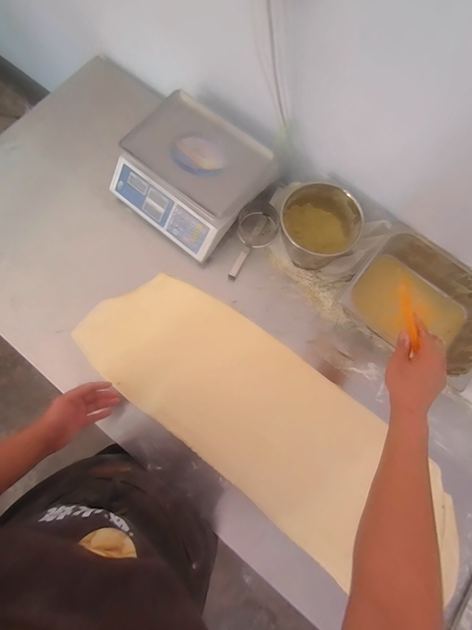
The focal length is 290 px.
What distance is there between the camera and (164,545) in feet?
1.45

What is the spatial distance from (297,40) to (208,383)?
2.381 feet

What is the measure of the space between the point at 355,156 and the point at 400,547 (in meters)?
0.73

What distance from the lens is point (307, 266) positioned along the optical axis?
76.2 centimetres

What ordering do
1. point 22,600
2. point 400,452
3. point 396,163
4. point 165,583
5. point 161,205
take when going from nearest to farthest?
point 22,600
point 165,583
point 400,452
point 396,163
point 161,205

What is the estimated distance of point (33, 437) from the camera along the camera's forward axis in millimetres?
504

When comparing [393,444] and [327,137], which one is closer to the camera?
[393,444]

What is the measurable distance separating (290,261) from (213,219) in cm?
22.4

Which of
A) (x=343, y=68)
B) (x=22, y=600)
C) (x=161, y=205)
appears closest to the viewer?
(x=22, y=600)

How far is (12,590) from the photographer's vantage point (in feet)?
0.77

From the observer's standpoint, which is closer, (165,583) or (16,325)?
(165,583)

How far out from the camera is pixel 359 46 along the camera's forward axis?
1.775 ft

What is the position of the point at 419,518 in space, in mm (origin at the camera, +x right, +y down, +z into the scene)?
(233, 259, 375)

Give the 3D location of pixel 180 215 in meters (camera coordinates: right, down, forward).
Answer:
(-0.140, -0.252, 0.744)

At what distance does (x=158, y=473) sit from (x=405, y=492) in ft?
1.66

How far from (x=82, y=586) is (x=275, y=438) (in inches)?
19.60

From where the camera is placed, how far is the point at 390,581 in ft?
1.11

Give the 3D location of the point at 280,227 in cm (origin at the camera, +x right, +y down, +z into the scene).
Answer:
(11.1, -22.0, 73.6)

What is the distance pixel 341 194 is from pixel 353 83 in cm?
22.1

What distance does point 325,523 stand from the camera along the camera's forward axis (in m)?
0.60

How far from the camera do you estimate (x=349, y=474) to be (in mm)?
627

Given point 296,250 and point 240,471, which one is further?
point 296,250

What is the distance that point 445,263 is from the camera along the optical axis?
0.71m
